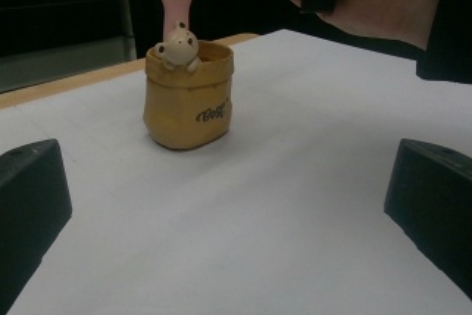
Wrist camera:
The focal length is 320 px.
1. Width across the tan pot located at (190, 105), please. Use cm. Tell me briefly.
About 7.3cm.
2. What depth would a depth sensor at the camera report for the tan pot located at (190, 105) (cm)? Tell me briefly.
The depth is 26.8cm.
